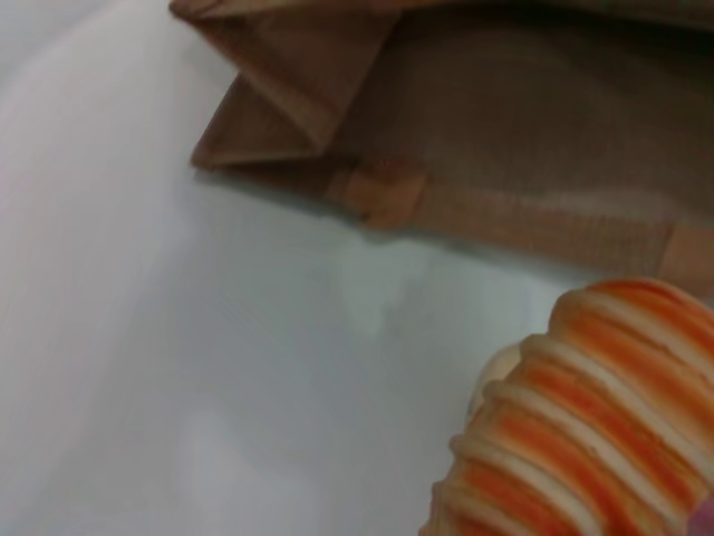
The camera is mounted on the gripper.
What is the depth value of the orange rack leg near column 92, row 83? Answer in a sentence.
The camera can't see the orange rack leg from here.
Estimate how far from the lens the table near column 169, row 357 is. Tell me briefly.
31.0 cm from the camera.
distance camera the point at column 418, row 111
Answer in a sentence.
The camera is 38.0 cm from the point at column 418, row 111.
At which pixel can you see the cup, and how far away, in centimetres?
I can't see the cup here.
